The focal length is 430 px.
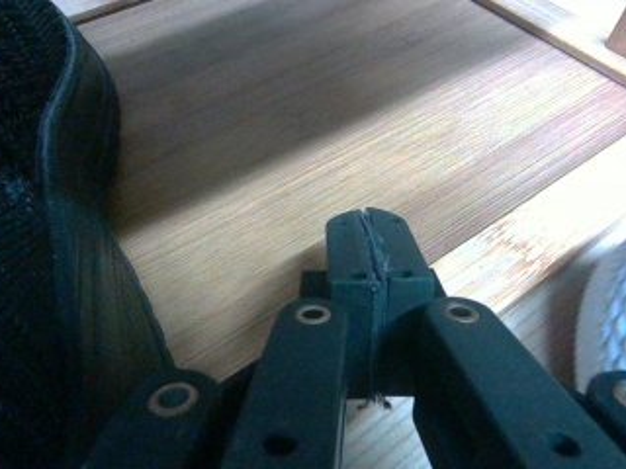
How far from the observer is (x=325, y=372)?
0.193ft

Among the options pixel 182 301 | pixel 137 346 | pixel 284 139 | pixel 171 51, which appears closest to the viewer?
pixel 137 346

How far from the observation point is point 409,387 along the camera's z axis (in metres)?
0.08

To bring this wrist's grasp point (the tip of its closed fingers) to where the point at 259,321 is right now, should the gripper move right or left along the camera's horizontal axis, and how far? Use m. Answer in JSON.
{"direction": "left", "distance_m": 0.027}

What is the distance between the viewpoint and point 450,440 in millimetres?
63

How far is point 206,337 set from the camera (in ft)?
0.37

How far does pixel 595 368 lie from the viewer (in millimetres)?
80

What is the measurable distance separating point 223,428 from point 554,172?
0.13m

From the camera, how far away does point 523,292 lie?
11.3cm

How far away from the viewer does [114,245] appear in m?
0.12

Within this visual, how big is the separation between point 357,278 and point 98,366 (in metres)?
0.05

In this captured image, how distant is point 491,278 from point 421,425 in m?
0.05

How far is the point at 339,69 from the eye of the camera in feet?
0.56

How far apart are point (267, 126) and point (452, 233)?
0.08 metres

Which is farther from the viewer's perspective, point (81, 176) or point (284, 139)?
point (284, 139)

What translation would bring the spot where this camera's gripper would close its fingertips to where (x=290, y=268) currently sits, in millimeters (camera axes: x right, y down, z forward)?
(-19, 2, 9)

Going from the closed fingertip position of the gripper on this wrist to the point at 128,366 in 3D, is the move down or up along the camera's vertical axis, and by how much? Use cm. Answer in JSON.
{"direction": "down", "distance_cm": 1.8}

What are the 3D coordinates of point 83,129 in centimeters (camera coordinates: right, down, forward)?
(-6.8, -3.1, 12.7)

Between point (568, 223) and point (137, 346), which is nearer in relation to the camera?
point (137, 346)

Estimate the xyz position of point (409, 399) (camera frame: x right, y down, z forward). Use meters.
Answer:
(0.021, 0.037, 0.093)

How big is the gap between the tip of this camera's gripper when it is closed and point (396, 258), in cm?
3.2

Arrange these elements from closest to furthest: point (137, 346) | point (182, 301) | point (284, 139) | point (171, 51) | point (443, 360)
point (443, 360), point (137, 346), point (182, 301), point (284, 139), point (171, 51)

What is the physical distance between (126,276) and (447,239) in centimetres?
9.1

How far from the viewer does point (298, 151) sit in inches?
5.79

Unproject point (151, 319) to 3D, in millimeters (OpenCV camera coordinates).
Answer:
(-33, 17, 88)

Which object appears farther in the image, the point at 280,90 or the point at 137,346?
the point at 280,90

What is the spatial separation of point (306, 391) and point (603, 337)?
0.218ft
